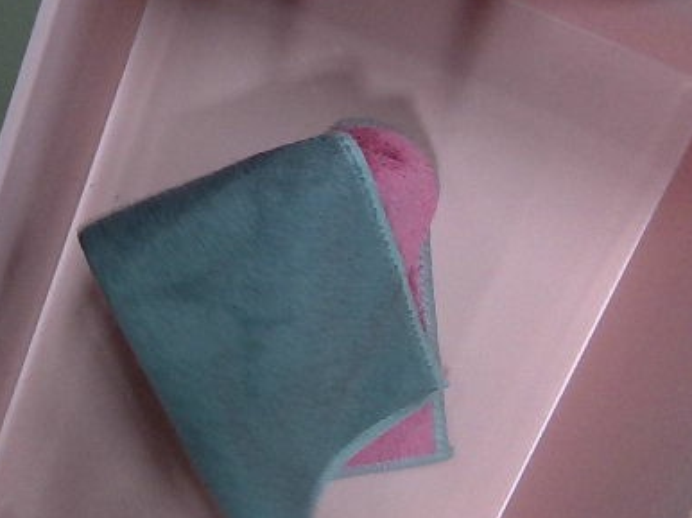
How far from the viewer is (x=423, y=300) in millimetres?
341

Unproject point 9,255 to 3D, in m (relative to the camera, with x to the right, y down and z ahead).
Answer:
(-0.108, -0.001, 0.261)

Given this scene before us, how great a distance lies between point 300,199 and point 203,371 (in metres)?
0.073

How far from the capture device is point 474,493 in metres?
0.381

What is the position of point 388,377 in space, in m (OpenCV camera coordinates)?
(0.015, 0.043, 0.305)

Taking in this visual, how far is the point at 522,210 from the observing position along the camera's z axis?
344 millimetres

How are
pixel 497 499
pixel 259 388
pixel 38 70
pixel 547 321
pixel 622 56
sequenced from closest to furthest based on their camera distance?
pixel 38 70
pixel 259 388
pixel 622 56
pixel 547 321
pixel 497 499

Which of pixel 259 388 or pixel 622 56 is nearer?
pixel 259 388

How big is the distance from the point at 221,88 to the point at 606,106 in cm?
15.4

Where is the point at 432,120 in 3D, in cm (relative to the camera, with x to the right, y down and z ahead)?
(3.5, -5.5, 33.1)

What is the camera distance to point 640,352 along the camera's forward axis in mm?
327

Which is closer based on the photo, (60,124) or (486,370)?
(60,124)

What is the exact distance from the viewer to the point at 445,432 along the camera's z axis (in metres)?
0.371

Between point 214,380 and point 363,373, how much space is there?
5.4 cm

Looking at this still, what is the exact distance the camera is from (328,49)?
0.319 metres

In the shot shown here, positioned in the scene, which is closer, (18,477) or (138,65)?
(138,65)

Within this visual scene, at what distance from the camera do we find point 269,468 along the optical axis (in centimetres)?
31.3

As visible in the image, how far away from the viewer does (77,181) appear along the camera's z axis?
310mm

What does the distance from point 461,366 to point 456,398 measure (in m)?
0.015

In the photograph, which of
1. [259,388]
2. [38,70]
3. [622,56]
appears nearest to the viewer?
[38,70]

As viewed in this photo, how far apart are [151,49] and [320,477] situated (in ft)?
0.575

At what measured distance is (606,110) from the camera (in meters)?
0.334

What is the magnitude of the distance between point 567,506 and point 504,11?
0.197 m
